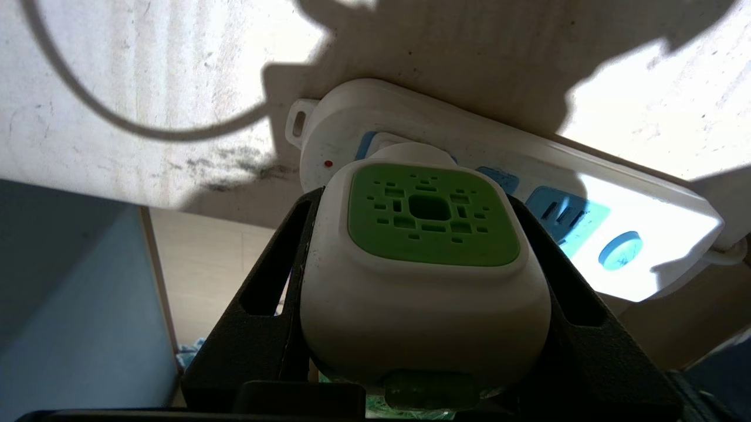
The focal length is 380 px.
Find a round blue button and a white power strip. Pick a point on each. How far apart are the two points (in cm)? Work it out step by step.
Round blue button: pixel (619, 252), depth ≈ 16.1 cm
White power strip: pixel (635, 224), depth ≈ 15.4 cm
Difference in the image plane ≈ 1.2 cm
Depth difference = 16.1 − 15.4 = 0.7 cm
Straight-line distance = √(difference in the image plane² + depth difference²) = √(1.2² + 0.7²) = 1.4 cm
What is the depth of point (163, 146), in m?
0.168
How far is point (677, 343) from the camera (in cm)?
95.2
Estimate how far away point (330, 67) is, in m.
0.143
